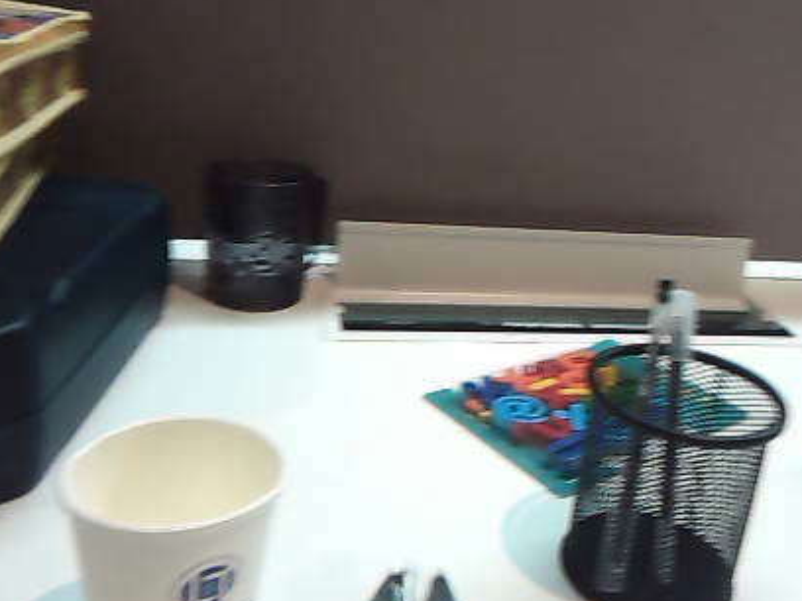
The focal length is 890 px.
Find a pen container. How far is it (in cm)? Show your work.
Pixel: (645, 535)
Edge pixels: (580, 475), (751, 501)
Size in the image = √((751 - 580)² + (501 - 475)²) = 173 px
Actual size ≈ 7.5 cm
Depth = focal length × actual size / size in the image = 890 × 7.5 / 173 = 38.6 cm
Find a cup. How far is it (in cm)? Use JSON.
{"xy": [168, 497], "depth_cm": 34.5}
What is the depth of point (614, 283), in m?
0.78
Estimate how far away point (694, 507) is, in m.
0.38
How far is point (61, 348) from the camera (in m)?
0.44
